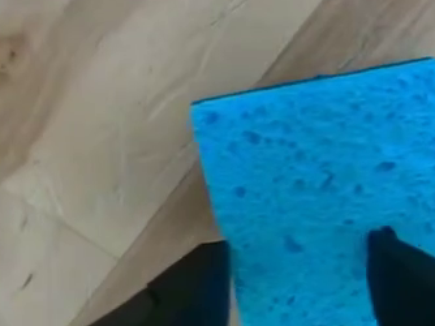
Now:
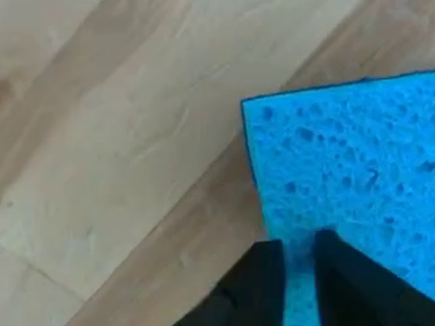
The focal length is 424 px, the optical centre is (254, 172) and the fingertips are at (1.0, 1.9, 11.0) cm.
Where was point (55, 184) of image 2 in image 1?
[79, 138]
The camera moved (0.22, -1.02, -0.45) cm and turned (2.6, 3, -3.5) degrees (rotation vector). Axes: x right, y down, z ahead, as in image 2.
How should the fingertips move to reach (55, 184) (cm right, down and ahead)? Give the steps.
Same point in image 1: (79, 138)
Lens distortion: small
Without the rotation = (79, 138) rotated by (-2.6, -3, 3.5) degrees = (55, 145)
Shift in y = 145 - 184 = -39 px
Pixels from centre = 145 - 172 = -27 px
Depth = (focal length · move down - pixels from centre · move ahead) / shift = (424 · (-1.02) - (-27) · (-0.45)) / (-39) = (-432.48 - 12.15) / (-39) = -444.63 / (-39) = 11.4 cm
Right of the camera = (x - centre x) · depth / focal length = (55 - 254) · 11.4 / 424 = -5.4 cm
Down from the camera = (y - centre y) · depth / focal length = (184 - 172) · 11.4 / 424 = 0.3 cm
Offset = (right, down, depth) - fingertips = (-5.4, 0.3, 11.4) - (1.0, 1.9, 11.0) = (-6.4, -1.6, 0.4) cm
Would the fingertips close on that exact spot? no
